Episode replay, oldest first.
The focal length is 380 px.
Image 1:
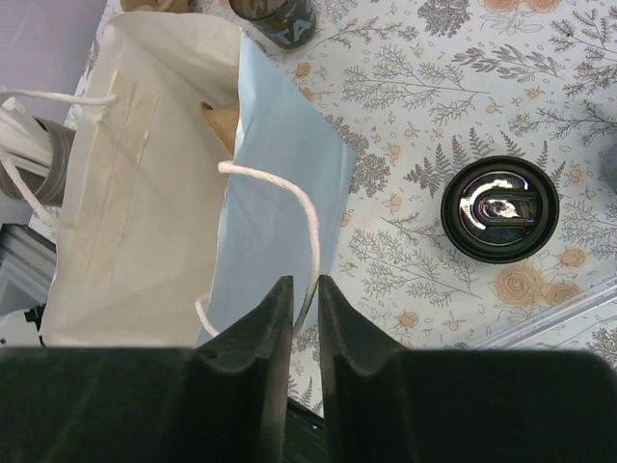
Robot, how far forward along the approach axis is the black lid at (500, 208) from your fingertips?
5.1 inches.
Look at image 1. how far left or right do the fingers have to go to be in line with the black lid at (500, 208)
Right 6.1 inches.
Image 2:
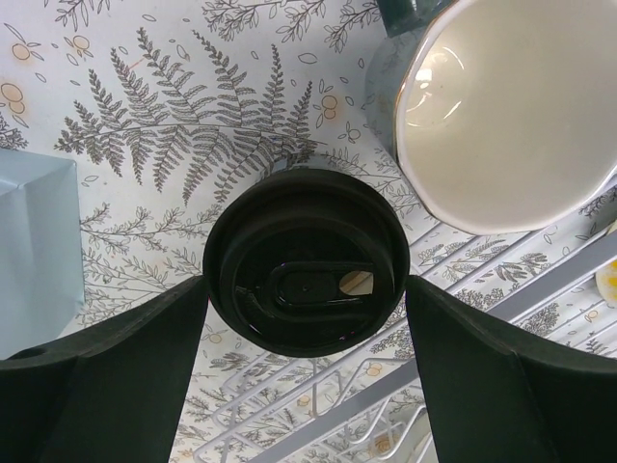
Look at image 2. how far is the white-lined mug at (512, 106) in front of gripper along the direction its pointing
2.7 inches.
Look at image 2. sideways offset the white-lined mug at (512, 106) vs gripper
Right 3.6 inches.
